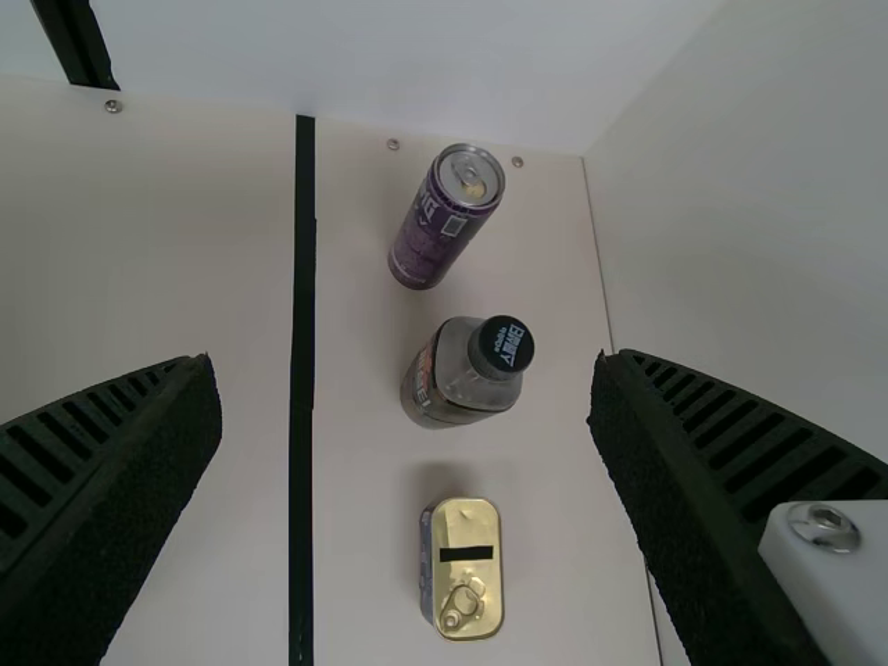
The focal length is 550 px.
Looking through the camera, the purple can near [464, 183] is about 39 cm away.
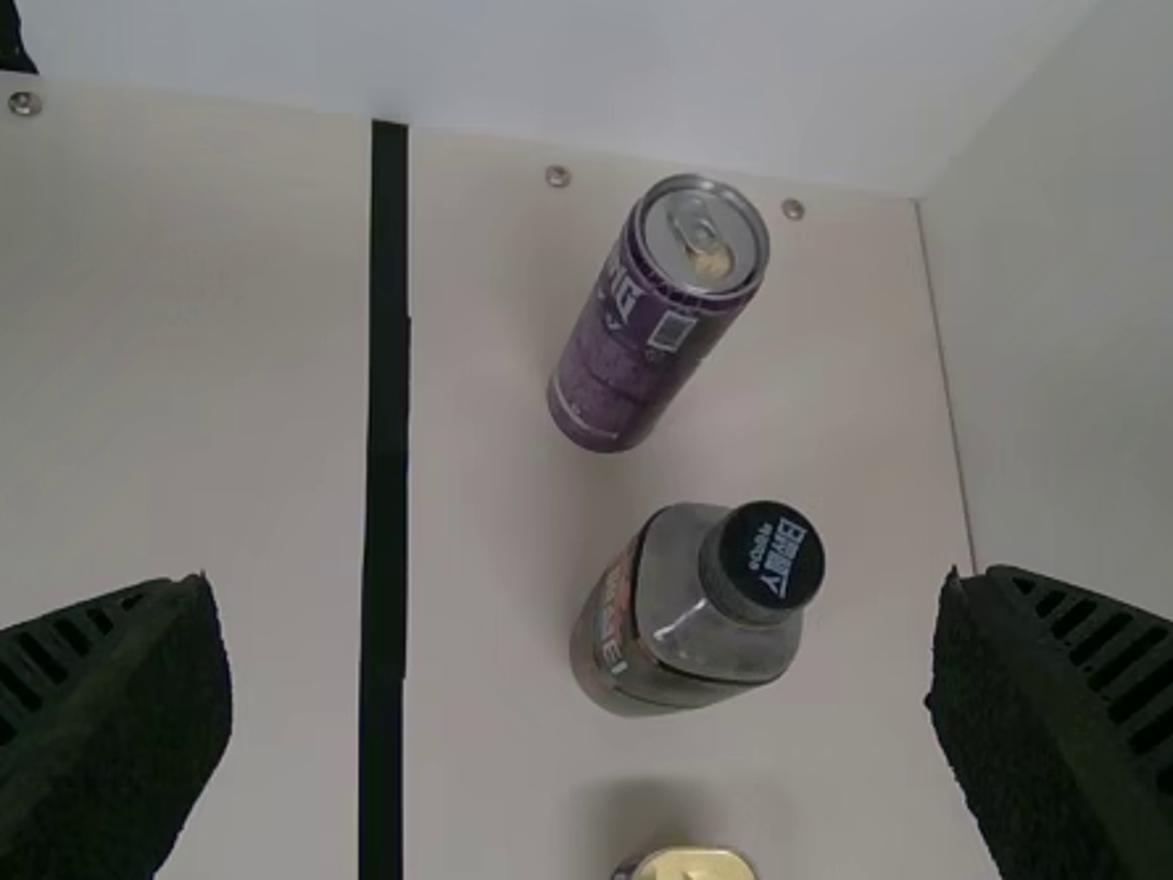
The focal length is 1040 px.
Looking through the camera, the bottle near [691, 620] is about 36 cm away.
